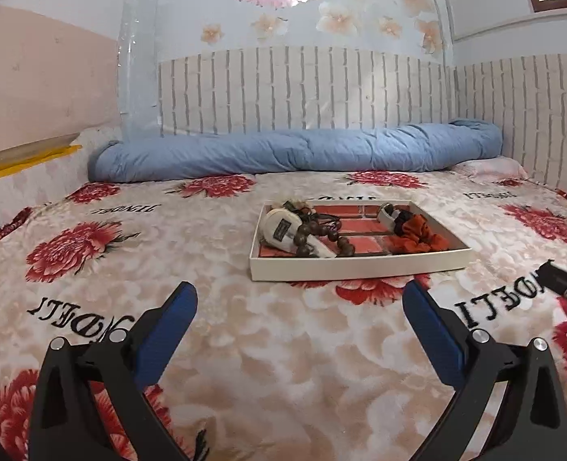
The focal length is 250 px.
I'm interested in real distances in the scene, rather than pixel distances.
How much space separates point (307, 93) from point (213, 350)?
1.310 m

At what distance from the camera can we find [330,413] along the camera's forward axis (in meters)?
0.152

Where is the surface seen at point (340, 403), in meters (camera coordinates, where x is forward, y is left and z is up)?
(0.162, -0.043, -0.139)

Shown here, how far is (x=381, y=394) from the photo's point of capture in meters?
0.162

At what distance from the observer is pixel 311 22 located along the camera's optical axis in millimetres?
1020

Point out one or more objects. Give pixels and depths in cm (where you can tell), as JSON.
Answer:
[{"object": "shallow white tray", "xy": [359, 266], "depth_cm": 30.9}, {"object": "rolled blue quilt", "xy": [299, 150], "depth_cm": 91.1}, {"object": "brown bead bracelet", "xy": [319, 231]}, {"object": "floral blanket", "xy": [258, 361], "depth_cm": 20.9}, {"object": "white pouch", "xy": [280, 229], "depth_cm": 37.6}, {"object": "red scrunchie", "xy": [418, 239], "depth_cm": 35.2}]

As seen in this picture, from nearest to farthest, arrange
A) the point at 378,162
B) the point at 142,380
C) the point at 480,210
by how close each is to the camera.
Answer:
the point at 142,380 < the point at 480,210 < the point at 378,162

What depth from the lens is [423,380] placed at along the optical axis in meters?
0.161

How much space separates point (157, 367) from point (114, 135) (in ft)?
4.776

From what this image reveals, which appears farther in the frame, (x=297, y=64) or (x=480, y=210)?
(x=297, y=64)

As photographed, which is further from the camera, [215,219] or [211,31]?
[211,31]

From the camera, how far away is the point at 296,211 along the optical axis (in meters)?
0.494

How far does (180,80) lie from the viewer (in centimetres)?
113.3

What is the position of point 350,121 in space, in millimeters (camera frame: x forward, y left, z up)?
(1266, -370, 603)

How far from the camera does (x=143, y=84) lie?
3.622ft

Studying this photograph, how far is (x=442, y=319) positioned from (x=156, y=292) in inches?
12.56

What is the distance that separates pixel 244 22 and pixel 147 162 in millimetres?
925

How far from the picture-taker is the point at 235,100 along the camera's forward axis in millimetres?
1204
